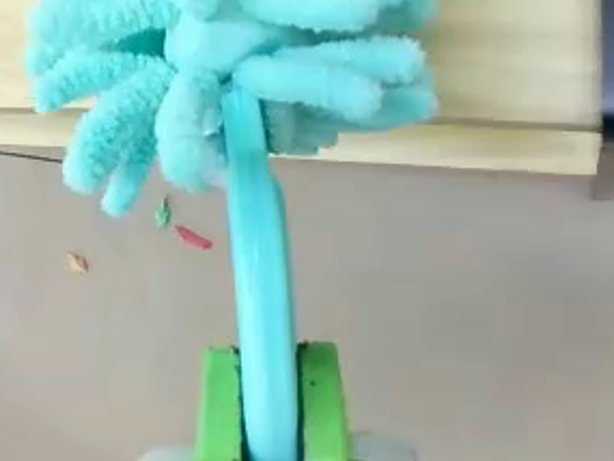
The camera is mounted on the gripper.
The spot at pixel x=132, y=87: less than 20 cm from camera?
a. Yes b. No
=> a
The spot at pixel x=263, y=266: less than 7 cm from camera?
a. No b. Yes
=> a
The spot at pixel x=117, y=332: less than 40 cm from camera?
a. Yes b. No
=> b
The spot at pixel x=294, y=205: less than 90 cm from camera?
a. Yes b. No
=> a
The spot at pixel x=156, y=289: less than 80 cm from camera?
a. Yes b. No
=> a
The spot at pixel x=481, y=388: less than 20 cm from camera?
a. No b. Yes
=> a
